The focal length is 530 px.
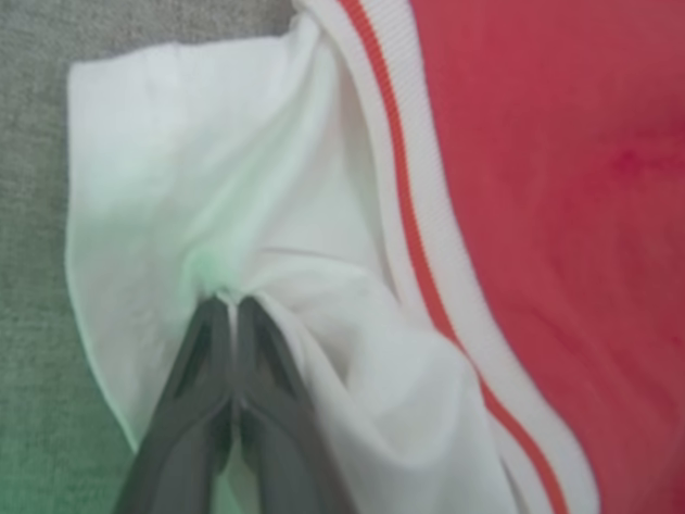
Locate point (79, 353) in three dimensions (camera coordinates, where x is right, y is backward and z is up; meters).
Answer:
(-0.043, -0.082, -0.016)

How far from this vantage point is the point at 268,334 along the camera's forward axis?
8.6 centimetres

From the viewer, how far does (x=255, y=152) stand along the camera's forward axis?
0.093 metres

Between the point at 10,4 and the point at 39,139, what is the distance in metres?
0.024

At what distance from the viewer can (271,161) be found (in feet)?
0.312

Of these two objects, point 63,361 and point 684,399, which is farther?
point 684,399

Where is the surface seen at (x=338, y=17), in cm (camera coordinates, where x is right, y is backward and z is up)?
(-0.1, -9.9, 4.5)

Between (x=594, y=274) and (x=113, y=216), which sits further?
(x=594, y=274)

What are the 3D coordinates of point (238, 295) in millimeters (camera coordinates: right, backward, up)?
(-18, -92, -7)

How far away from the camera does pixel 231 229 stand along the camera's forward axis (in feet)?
0.303

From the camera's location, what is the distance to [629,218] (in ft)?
0.461

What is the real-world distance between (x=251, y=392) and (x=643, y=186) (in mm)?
116

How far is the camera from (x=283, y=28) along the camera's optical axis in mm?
101

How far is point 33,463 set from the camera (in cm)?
7.9

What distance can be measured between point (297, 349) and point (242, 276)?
0.016 meters

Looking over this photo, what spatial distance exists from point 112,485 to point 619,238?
0.123 meters

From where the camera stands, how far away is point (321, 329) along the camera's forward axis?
0.096m

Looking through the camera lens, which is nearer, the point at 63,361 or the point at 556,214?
the point at 63,361

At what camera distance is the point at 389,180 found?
10.6 cm

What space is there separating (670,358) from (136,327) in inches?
4.82
